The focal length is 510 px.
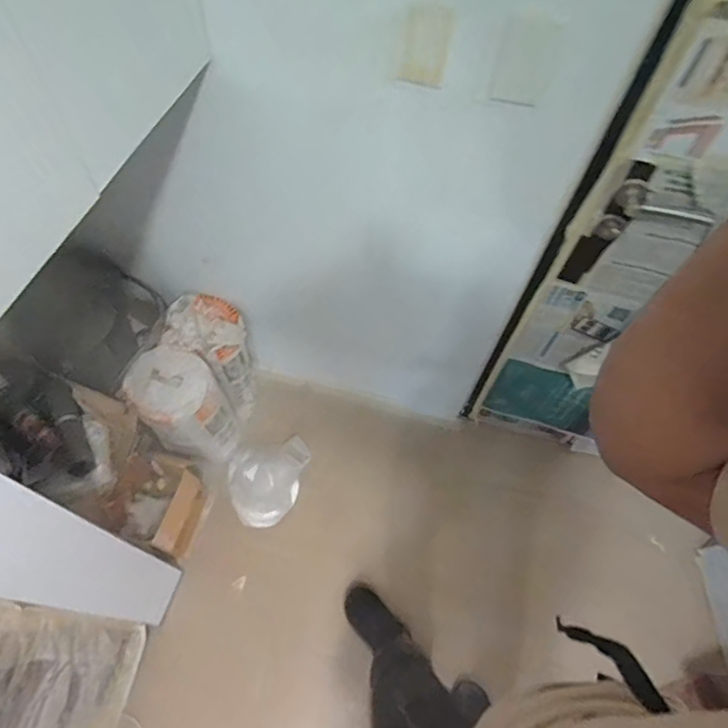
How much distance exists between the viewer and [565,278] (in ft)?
3.707

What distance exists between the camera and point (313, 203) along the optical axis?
136.9 centimetres

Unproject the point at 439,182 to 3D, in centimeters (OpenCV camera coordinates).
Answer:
(17.1, -41.0, 114.5)

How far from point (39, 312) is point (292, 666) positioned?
121.0 cm

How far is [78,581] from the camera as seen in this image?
94.5 cm

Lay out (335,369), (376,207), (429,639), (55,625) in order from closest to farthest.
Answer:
1. (55,625)
2. (376,207)
3. (429,639)
4. (335,369)

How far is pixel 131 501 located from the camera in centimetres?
143.1

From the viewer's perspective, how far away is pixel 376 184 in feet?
4.088

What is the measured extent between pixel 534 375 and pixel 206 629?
119.1 centimetres

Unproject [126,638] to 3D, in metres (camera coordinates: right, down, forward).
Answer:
(-0.604, 0.696, 1.286)

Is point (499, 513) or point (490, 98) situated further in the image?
point (499, 513)

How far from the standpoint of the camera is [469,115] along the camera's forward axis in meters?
0.902

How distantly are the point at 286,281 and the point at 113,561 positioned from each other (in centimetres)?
91.4

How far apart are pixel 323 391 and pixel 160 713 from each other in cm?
104.1

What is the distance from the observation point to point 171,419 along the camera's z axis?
1344 millimetres

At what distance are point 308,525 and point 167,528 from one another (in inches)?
16.66

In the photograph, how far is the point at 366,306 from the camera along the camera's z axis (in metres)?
1.617

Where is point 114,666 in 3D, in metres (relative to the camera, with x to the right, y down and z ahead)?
(-0.620, 0.752, 1.259)

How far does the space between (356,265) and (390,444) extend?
66.0cm

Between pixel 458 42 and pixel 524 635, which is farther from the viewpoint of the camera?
pixel 524 635

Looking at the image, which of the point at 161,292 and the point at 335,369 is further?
the point at 335,369

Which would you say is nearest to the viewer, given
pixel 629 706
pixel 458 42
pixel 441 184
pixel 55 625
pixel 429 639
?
pixel 629 706

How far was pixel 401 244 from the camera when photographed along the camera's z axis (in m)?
1.390
